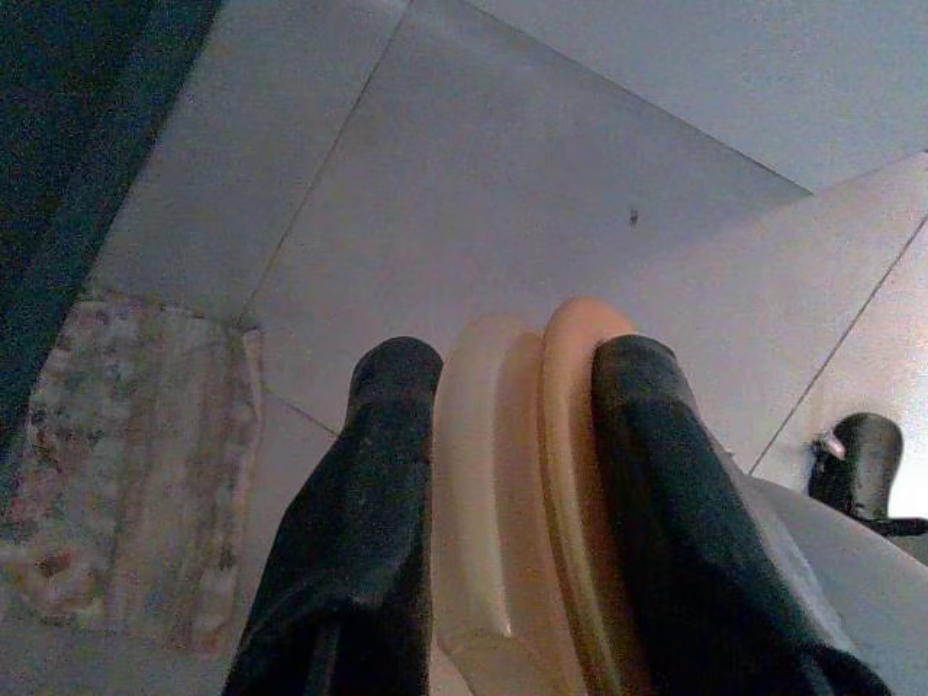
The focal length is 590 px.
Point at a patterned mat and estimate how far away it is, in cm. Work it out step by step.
Position in the image: (122, 450)
Edges: (106, 629), (153, 303)
Size in pixels = sqrt((153 - 106)^2 + (629 - 303)^2) = 329 px
True size: about 39.6 cm
Distance = focal length * true size / size in pixels = 590 * 39.6 / 329 = 71.0 cm
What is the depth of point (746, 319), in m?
0.620
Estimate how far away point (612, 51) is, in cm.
56.2
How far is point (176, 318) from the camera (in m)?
0.681
